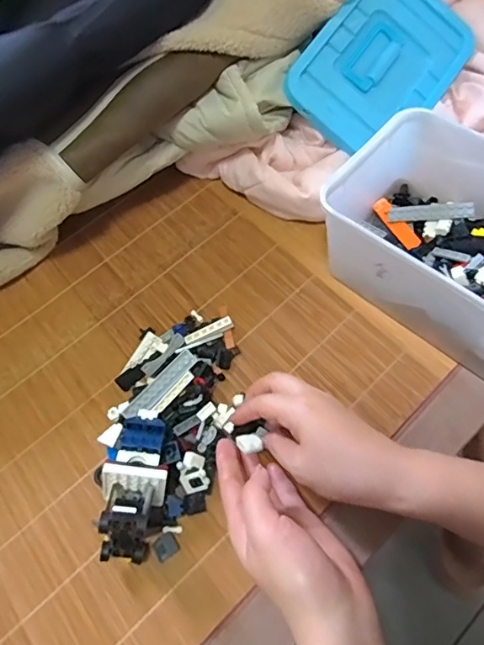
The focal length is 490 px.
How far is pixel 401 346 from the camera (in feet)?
1.48

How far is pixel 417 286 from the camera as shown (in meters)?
0.39

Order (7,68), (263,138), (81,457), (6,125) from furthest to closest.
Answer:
(263,138), (81,457), (6,125), (7,68)

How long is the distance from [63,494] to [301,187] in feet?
1.16

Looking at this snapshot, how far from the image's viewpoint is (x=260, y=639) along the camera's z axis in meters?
0.37

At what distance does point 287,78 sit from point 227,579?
0.46m

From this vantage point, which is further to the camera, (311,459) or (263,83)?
(263,83)

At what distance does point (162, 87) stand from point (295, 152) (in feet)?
0.52

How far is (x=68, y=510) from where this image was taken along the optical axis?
1.401 ft

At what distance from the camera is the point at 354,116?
1.636 feet

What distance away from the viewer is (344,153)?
0.51 metres

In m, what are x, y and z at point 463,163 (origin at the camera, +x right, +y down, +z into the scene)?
(0.205, -0.148, 0.433)

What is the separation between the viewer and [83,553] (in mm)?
413

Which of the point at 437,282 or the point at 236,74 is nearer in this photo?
the point at 437,282

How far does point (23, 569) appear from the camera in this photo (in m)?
0.41

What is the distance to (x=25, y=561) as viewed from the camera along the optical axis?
1.363 ft

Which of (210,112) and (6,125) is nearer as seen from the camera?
(6,125)

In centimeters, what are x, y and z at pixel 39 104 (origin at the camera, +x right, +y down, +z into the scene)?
(-17.5, -18.9, 40.5)

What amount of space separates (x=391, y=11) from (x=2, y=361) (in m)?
0.56

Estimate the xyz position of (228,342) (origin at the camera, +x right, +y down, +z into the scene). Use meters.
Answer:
(-0.012, 0.017, 0.472)

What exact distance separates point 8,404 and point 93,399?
0.08m

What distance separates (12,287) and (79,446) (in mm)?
197

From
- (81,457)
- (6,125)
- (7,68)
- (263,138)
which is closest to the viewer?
(7,68)
